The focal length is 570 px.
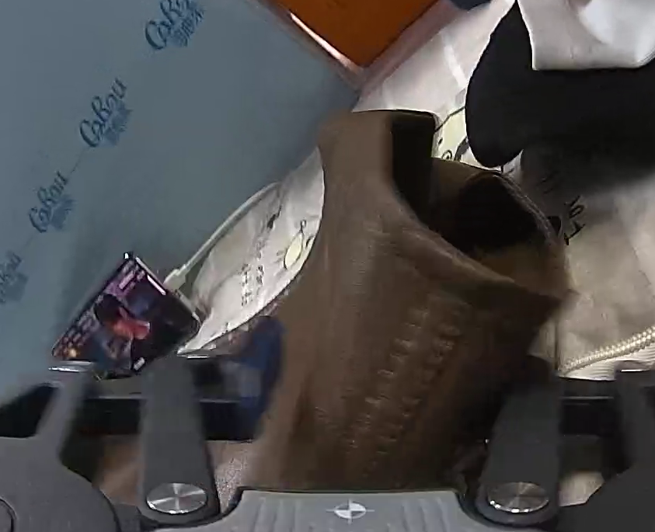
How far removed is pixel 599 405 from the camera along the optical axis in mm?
79

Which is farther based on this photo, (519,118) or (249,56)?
(249,56)

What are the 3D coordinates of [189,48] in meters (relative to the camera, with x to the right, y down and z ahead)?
(-0.096, -0.147, 0.371)

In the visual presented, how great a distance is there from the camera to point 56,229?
41.8 centimetres

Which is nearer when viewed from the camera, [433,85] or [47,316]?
[433,85]

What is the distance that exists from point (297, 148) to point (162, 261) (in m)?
0.14

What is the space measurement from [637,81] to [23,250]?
43.9 centimetres

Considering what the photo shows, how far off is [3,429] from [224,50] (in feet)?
1.14

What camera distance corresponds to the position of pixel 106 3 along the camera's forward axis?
13.66 inches

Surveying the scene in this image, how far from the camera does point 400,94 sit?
33.0 centimetres

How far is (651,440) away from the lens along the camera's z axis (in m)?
0.07

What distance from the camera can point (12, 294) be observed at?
440 millimetres

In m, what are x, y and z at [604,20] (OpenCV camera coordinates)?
(0.081, -0.069, 0.143)

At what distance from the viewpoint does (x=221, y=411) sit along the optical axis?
8.4cm

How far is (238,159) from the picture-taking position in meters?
0.41

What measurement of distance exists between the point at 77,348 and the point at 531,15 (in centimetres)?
42.3

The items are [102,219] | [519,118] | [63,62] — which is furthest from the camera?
[102,219]

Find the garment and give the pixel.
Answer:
(428,288)
